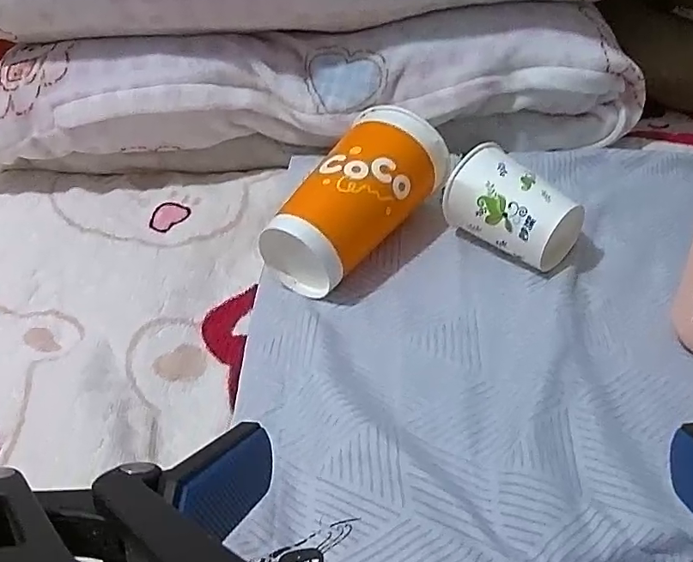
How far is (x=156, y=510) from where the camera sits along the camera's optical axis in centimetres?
8.7

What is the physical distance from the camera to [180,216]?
521mm

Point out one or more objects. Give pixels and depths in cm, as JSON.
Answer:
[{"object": "orange cup", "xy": [352, 200], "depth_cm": 40.9}, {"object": "pale blue cloth", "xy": [499, 367], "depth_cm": 36.3}, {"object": "bear-print bedsheet", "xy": [27, 351], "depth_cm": 40.5}, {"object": "white paper cup", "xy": [513, 217], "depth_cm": 40.1}]

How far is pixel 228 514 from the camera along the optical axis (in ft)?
0.406

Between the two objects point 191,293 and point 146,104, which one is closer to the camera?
point 191,293

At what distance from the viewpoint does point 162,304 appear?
1.449ft

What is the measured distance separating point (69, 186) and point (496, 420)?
446 millimetres

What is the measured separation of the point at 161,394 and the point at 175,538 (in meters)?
0.315

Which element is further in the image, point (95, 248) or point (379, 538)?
point (95, 248)

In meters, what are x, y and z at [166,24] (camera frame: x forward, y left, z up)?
(0.485, 0.155, 0.208)

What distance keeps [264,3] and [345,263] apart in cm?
23.2

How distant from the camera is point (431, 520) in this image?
0.289 metres

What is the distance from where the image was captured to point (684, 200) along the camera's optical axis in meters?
0.481

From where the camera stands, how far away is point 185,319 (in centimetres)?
43.1

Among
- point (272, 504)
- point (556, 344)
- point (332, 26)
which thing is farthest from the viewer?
point (332, 26)

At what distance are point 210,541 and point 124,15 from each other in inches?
19.36

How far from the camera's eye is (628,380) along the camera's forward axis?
344mm

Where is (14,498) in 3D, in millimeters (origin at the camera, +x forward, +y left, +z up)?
(87, 54, -33)
